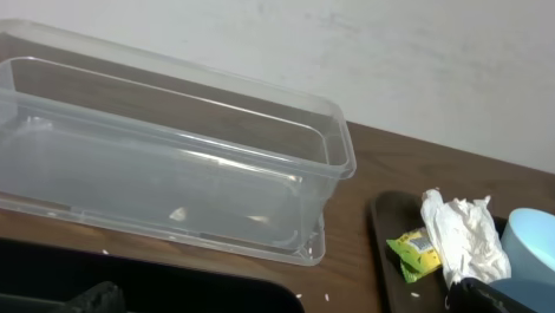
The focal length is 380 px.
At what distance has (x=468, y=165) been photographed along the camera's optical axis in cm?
60.5

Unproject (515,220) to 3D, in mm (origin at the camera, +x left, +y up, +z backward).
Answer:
(-254, -68, -400)

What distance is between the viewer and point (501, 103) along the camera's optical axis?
612 mm

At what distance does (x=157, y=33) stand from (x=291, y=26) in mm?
195

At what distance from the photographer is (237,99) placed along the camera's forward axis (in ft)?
1.26

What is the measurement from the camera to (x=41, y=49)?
36.0 cm

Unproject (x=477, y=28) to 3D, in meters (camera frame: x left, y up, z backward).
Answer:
(-0.293, 0.186, -0.556)

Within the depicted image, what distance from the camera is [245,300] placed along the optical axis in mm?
250

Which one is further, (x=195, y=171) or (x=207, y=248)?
(x=207, y=248)

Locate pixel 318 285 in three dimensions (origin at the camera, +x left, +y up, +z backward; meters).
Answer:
(-0.034, -0.107, -0.316)

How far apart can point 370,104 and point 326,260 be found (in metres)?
0.34

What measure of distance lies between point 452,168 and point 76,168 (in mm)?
512

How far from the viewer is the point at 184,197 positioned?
0.30 m

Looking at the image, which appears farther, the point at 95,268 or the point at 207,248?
the point at 207,248

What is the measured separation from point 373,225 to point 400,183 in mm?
135

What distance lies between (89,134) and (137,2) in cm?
35.0

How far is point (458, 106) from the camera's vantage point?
0.62m

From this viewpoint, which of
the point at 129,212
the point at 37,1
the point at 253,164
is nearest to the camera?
the point at 253,164

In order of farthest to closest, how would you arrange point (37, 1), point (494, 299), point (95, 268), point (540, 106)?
1. point (540, 106)
2. point (37, 1)
3. point (95, 268)
4. point (494, 299)

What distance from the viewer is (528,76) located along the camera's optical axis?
23.21 inches

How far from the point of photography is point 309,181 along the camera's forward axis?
28.8 cm

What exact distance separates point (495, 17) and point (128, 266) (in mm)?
578
